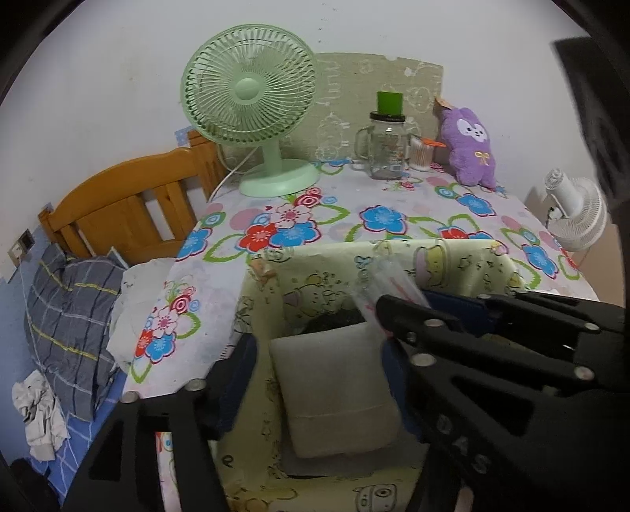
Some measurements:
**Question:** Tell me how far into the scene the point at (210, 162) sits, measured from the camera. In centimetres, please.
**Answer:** Approximately 49.6 centimetres.

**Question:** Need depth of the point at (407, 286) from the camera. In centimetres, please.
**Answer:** I'd say 12.7 centimetres.

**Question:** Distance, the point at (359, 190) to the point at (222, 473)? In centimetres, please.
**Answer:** ~44.4 centimetres

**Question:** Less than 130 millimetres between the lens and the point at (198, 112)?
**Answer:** no

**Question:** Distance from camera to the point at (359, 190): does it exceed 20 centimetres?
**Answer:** yes

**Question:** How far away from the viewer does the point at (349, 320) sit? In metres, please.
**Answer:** It's roughly 0.197 metres from the lens.

